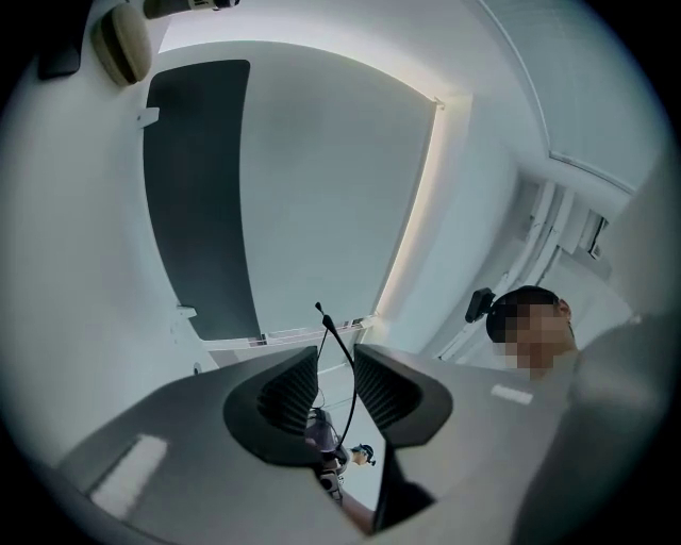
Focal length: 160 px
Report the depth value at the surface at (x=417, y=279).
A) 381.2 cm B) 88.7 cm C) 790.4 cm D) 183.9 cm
B)
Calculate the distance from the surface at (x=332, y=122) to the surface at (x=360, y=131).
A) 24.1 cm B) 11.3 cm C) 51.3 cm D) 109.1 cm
B)
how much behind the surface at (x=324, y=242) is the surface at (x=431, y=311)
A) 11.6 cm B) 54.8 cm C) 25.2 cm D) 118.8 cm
B)
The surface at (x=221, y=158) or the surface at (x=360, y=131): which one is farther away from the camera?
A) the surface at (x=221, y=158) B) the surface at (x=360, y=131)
B)
